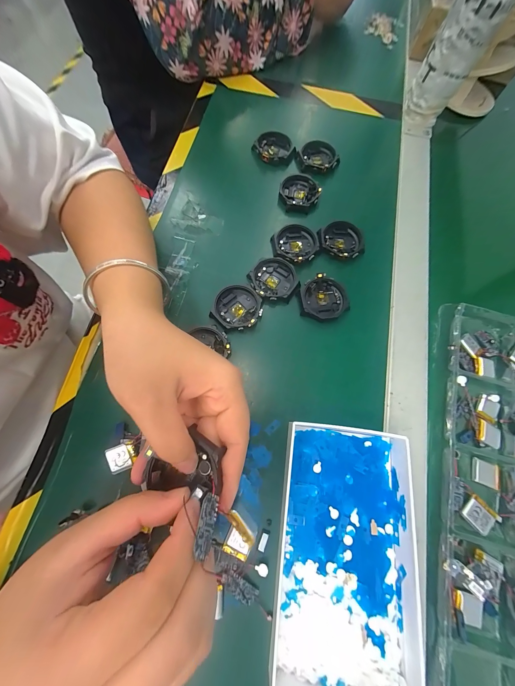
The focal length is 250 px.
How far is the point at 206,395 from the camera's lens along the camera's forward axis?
5.96 inches

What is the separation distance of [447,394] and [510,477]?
0.085 metres

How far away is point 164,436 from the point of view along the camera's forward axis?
0.439ft

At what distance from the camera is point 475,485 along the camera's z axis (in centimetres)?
22.4

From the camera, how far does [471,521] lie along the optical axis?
206 millimetres

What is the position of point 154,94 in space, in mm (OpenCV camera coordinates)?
(-185, -445, 442)

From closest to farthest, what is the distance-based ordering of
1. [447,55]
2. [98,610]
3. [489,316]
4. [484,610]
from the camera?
[98,610] → [484,610] → [489,316] → [447,55]

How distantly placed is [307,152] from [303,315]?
0.773ft

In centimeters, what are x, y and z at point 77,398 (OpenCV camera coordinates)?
(-16.5, 5.1, 22.7)

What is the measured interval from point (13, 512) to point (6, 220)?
23.5 centimetres

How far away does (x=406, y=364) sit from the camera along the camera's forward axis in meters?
0.258

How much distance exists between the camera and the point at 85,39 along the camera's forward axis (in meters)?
0.436

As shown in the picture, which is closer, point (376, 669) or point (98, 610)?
point (98, 610)

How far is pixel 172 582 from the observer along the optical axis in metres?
0.105

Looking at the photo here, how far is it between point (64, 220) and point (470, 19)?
0.465 m

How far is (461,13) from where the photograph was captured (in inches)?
10.41

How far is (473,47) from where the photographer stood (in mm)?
279

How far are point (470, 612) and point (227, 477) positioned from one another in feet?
0.764

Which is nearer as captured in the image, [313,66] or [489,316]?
[489,316]

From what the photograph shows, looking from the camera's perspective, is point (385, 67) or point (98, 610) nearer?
point (98, 610)

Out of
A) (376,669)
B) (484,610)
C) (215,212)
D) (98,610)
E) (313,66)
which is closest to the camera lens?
(98,610)

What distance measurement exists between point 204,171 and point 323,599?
0.661 m

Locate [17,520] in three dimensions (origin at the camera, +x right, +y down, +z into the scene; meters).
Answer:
(-0.193, 0.143, 0.199)
